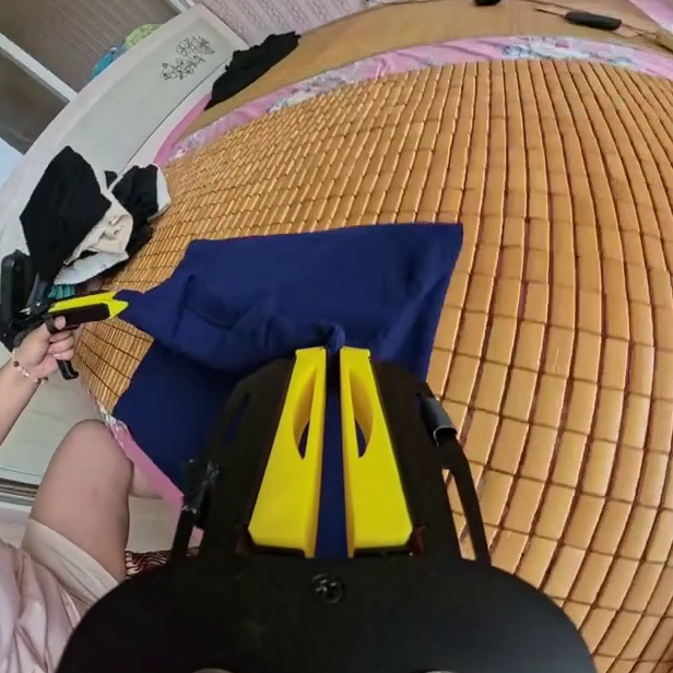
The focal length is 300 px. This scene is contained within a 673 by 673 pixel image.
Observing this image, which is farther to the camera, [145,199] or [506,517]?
[145,199]

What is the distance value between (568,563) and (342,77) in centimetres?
96.4

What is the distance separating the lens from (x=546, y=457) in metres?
0.180

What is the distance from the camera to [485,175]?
30.8cm

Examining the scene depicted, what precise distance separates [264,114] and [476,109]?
24.46 inches

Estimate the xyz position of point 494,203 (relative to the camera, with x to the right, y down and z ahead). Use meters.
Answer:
(0.168, -0.142, 0.286)

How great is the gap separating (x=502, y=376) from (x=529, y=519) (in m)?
0.110

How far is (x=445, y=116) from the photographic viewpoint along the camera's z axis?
1.237 ft

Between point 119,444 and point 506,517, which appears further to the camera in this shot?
point 119,444

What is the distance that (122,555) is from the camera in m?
0.388

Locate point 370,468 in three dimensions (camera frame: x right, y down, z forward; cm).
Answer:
(0.9, 3.2, 7.0)

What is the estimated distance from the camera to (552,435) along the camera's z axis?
0.605 ft

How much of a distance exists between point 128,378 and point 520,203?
654mm

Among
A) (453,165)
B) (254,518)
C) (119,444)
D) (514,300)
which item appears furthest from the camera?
(119,444)

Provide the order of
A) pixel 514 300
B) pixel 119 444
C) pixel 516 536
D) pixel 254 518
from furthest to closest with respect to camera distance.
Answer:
pixel 119 444, pixel 514 300, pixel 516 536, pixel 254 518

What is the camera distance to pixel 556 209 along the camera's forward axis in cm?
24.9

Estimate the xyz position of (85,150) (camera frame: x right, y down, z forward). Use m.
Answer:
(-1.081, -0.824, 0.914)

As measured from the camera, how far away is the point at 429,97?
1.369ft

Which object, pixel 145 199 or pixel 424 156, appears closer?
pixel 424 156

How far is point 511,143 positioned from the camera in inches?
12.03

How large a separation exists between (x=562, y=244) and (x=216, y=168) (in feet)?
2.514

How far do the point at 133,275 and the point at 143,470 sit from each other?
48.3 cm

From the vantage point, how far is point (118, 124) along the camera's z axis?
0.984m
